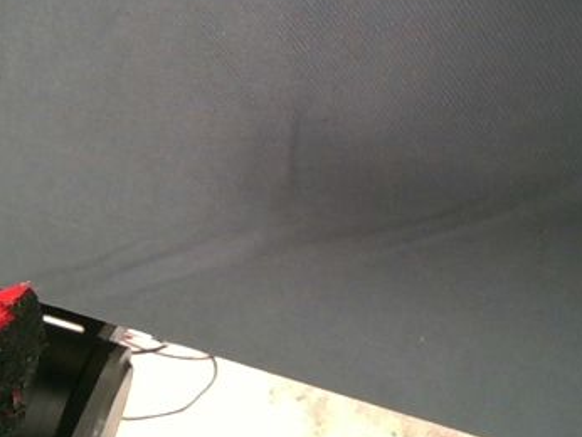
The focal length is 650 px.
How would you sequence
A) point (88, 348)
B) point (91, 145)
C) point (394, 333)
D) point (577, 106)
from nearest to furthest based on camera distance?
point (577, 106), point (91, 145), point (394, 333), point (88, 348)

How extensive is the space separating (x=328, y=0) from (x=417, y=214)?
0.226 feet

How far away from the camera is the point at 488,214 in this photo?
189 mm

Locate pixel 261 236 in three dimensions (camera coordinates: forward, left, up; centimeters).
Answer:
(20.5, 0.9, -0.5)

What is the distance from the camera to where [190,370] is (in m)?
1.689

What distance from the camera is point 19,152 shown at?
0.199m

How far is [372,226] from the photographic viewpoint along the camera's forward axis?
19.7 cm

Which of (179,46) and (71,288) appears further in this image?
(71,288)

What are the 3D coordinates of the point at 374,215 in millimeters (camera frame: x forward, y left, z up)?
(195, -25, 1)

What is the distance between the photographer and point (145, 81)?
0.589 feet

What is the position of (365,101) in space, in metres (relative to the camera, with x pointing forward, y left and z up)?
(0.175, -0.020, 0.032)

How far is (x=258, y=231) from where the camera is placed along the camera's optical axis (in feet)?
0.671

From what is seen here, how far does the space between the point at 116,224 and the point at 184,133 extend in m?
0.043

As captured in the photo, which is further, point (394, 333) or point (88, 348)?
point (88, 348)

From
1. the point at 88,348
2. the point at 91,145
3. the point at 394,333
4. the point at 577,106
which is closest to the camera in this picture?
the point at 577,106

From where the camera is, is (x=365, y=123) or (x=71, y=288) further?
(x=71, y=288)

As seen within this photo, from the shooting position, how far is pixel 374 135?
0.590 ft

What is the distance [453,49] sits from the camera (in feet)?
0.533

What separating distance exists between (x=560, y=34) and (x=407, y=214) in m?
0.066

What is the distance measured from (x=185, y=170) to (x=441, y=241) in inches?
3.14

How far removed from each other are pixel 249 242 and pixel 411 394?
0.273 ft

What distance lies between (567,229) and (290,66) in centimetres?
9.3

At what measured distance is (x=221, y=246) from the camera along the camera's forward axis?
0.210 meters
